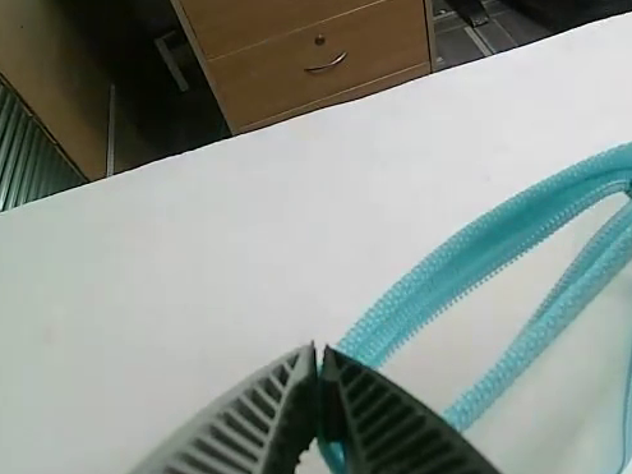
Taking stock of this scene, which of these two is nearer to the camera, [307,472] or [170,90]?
[307,472]

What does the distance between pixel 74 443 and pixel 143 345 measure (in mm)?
90

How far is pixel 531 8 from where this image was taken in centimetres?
239.3

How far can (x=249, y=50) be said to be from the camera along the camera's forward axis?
1.62 meters

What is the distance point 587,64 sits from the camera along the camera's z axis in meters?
0.58

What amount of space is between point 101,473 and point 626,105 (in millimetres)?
545

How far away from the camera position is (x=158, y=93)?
2.70 m

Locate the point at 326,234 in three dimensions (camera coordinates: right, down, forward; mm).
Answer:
(9, -2, 527)

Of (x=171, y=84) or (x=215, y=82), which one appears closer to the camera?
(x=215, y=82)

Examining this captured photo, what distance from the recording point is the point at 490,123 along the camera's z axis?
563mm

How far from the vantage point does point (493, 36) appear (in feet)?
7.74

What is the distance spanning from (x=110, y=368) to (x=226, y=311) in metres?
0.11

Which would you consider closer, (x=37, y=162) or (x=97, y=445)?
(x=97, y=445)

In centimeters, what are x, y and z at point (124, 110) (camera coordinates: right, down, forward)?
(-71.3, -47.1, 221.4)

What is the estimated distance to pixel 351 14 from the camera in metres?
1.59

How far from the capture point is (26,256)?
62.6cm

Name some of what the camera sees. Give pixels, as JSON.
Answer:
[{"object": "pouch", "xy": [567, 372]}]

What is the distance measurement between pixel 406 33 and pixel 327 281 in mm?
1357
